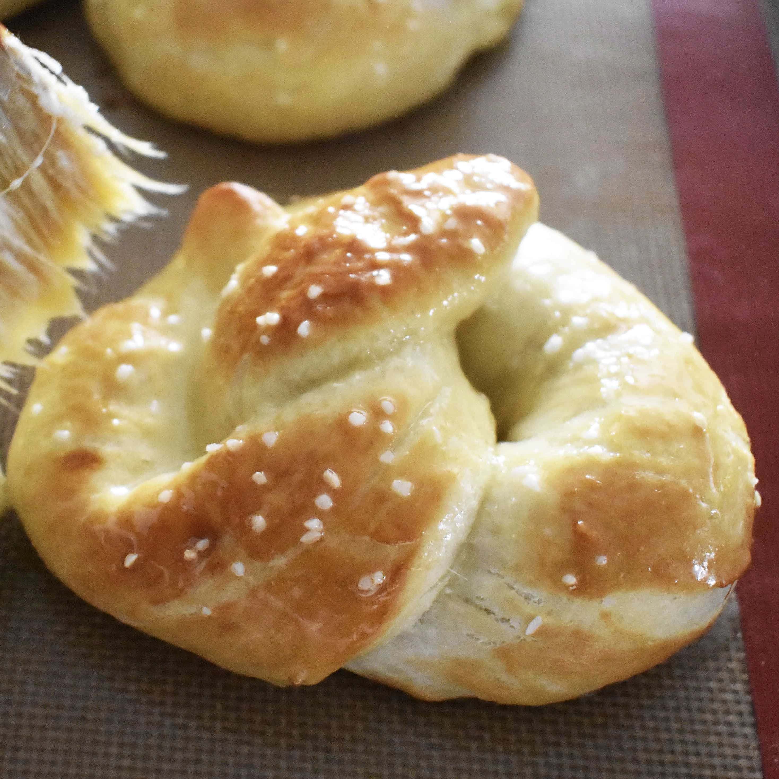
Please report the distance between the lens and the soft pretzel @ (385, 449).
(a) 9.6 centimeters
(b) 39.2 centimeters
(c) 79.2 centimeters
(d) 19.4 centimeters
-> (d)
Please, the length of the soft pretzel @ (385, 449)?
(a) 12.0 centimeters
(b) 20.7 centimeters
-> (a)
